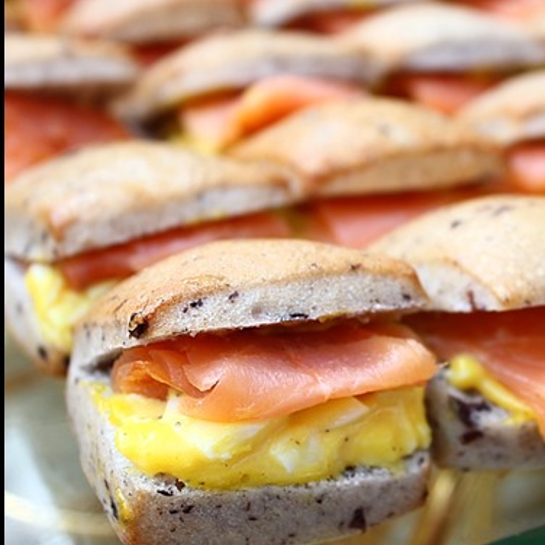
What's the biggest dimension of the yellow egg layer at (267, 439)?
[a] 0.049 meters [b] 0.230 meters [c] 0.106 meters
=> a
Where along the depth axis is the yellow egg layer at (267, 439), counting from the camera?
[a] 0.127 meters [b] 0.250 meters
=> b
